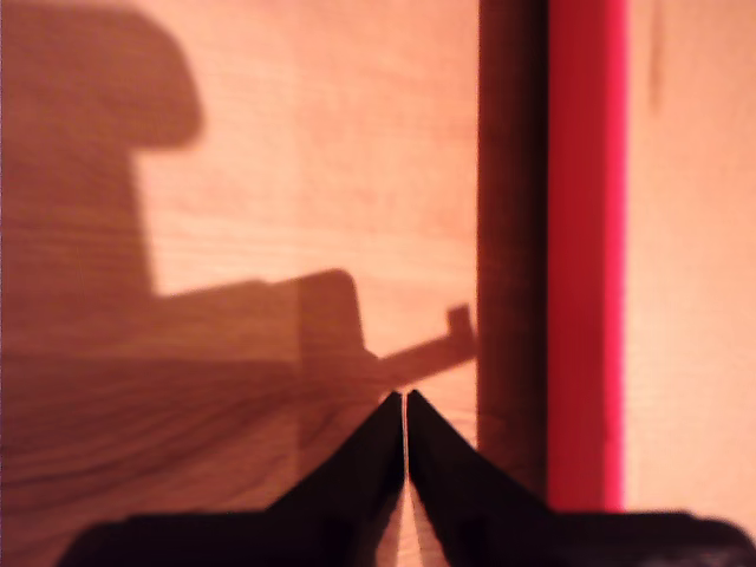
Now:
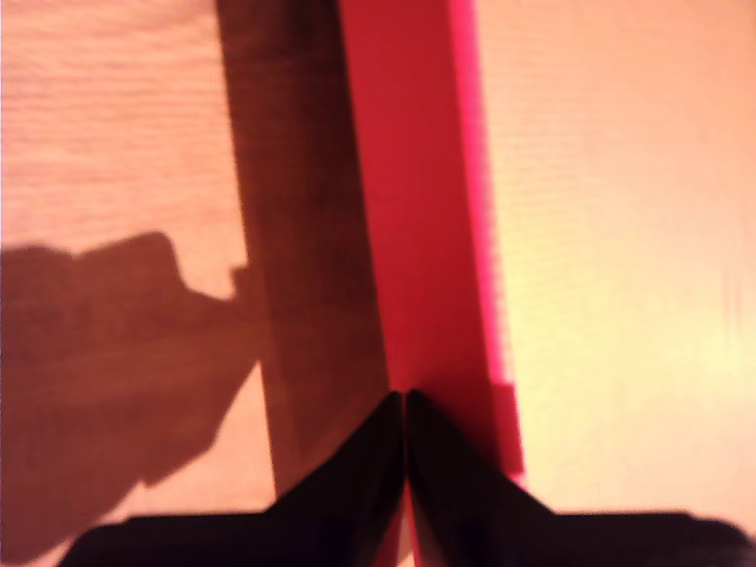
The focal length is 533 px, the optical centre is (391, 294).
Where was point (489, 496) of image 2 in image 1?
on the gripper
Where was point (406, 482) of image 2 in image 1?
on the gripper
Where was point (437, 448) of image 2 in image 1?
on the gripper
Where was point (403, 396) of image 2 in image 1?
on the gripper
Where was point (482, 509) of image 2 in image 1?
on the gripper
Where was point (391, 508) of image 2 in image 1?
on the gripper
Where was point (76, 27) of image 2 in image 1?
out of view
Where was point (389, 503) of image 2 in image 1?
on the gripper
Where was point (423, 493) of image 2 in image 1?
on the gripper
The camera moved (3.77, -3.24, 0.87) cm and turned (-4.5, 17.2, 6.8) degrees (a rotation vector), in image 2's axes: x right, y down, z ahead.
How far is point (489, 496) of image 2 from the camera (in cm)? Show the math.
Same point in image 1: it moves with the camera, so can't triangulate
Estimated depth ≈ 8.3 cm
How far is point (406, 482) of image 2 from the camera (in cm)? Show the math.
Same point in image 1: it moves with the camera, so can't triangulate
Estimated depth ≈ 12.2 cm
